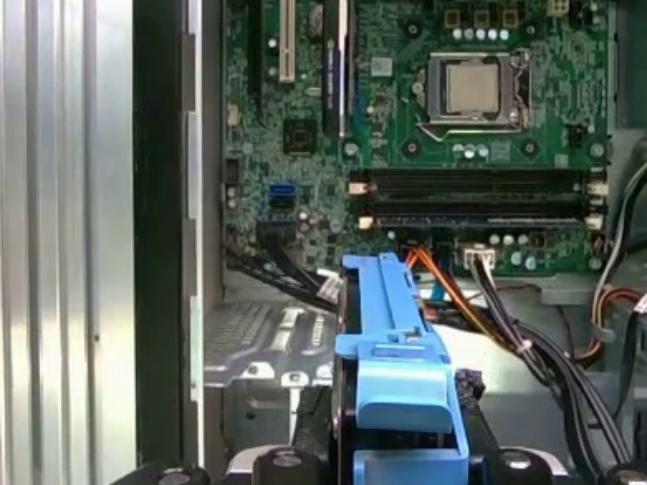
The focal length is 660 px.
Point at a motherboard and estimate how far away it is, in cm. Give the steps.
Pixel: (417, 72)
Opposite edges: (223, 76), (608, 89)
Span in the image = √((608 - 223)² + (89 - 76)²) = 385 px
Physical span ≈ 24.5 cm
Depth = focal length × physical span / span in the image = 660 × 24.5 / 385 = 42.0 cm
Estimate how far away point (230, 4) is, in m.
0.414
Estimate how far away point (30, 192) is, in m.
0.443
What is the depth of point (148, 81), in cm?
26.3
